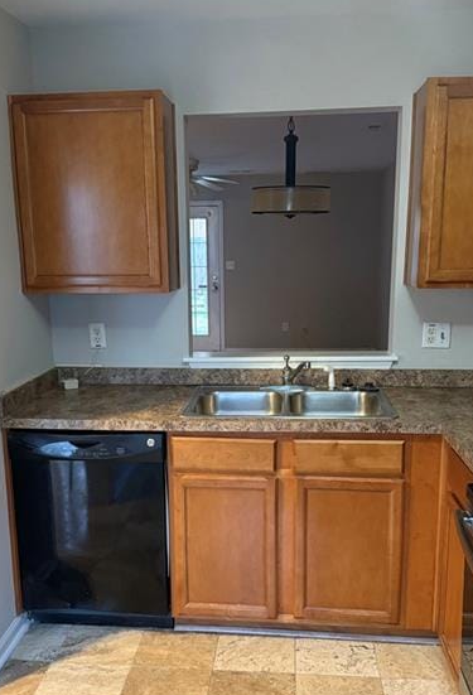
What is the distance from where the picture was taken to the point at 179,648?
2.44 metres

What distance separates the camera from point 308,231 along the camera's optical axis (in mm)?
8337

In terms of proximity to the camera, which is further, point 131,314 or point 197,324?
point 197,324

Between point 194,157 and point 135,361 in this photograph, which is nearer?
point 135,361

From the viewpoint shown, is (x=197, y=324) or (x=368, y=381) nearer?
(x=368, y=381)

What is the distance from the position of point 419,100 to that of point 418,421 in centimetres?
126

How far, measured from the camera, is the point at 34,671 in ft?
7.65

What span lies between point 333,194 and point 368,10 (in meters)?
5.55

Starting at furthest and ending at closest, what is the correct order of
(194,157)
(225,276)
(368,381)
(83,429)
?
(225,276)
(194,157)
(368,381)
(83,429)

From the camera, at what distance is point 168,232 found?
2655 millimetres

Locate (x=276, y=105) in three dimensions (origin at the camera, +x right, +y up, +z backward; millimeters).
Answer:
(171, 1011, -2783)

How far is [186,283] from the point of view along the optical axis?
2958mm

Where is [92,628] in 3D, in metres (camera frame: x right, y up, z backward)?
(-0.59, -1.15, -2.60)

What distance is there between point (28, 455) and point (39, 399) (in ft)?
1.10

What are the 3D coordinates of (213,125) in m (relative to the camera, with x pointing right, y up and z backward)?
(-0.16, 1.56, -4.70)

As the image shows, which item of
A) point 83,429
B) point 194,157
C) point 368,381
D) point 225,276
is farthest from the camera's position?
point 225,276

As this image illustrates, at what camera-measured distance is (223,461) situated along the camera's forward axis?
242 cm

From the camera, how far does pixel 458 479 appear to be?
2.12m

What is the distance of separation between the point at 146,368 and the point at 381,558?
4.39 ft

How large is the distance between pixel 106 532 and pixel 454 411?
142 centimetres

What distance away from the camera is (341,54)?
2724mm

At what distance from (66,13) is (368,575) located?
2482mm

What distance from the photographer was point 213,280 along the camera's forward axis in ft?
28.2
